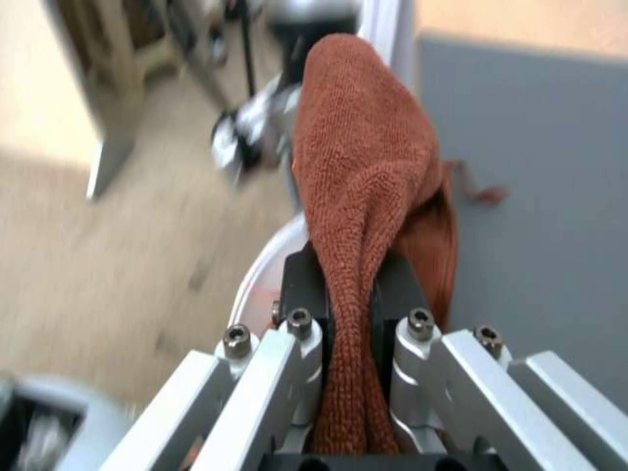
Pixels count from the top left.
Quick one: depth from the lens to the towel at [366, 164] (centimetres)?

12 centimetres.

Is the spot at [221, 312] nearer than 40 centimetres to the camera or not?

No.

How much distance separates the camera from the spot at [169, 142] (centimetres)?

150 centimetres.

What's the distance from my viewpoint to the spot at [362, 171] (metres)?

0.12 metres.

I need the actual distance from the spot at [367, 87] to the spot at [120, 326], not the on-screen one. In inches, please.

44 inches.

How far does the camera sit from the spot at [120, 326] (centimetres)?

101 centimetres.

